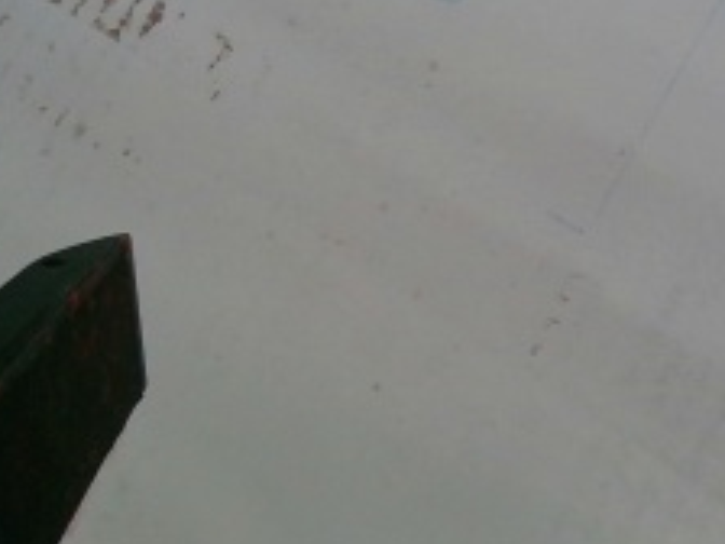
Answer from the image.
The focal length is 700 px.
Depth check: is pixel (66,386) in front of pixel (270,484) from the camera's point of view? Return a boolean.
True
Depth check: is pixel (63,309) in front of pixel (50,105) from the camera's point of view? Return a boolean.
True
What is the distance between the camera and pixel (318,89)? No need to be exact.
Roughly 29 centimetres.
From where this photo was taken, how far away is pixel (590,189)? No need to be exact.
Roughly 28 centimetres.
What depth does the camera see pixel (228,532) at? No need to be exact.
Roughly 28 centimetres.
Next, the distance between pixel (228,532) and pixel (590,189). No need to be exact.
Roughly 20 centimetres.
